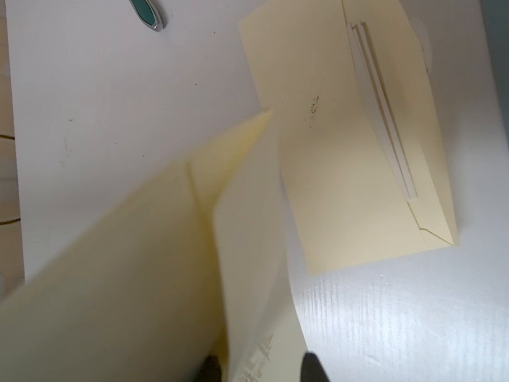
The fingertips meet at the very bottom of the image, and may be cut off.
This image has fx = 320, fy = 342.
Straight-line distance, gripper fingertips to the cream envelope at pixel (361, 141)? Looks like 19.1 cm.
